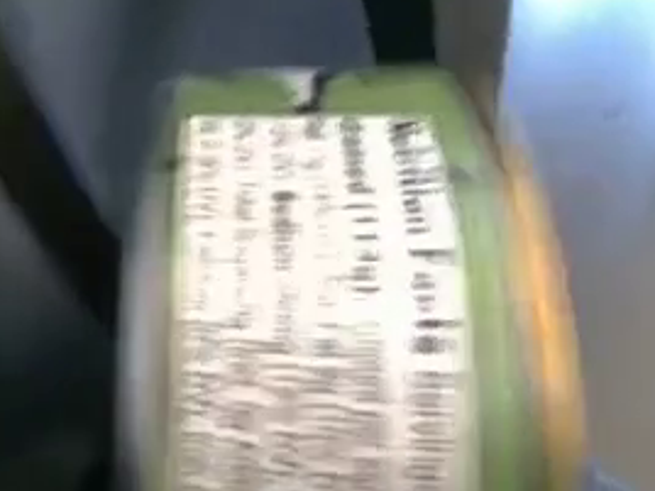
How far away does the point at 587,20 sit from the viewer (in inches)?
11.89

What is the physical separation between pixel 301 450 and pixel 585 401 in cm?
13.2

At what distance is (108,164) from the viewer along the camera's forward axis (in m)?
0.179

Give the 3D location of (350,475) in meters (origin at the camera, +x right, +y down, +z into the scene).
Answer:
(0.002, 0.018, 0.064)

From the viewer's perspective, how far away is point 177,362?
0.221 ft

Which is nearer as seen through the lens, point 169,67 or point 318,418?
point 318,418

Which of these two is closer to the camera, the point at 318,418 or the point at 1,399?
the point at 318,418

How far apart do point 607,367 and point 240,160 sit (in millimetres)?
139

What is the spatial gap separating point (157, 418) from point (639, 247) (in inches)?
7.28

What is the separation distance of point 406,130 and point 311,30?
6.66 inches

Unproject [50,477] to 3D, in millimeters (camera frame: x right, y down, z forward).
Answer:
(-27, 22, 73)

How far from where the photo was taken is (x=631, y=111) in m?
0.270

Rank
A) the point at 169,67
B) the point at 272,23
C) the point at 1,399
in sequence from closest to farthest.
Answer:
the point at 1,399, the point at 169,67, the point at 272,23

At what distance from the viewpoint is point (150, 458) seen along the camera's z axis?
66mm

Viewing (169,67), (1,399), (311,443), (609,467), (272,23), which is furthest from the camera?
(272,23)

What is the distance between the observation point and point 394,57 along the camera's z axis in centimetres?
12.0

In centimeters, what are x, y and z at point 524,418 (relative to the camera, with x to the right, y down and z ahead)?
(1.6, 1.4, 6.8)

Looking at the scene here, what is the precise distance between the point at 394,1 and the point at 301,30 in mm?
131

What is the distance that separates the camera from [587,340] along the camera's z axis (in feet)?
0.639

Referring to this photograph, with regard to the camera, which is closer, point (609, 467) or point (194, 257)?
point (194, 257)

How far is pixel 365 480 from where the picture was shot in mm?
64

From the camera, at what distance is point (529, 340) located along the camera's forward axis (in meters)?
0.071

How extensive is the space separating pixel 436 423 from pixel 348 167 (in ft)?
0.085
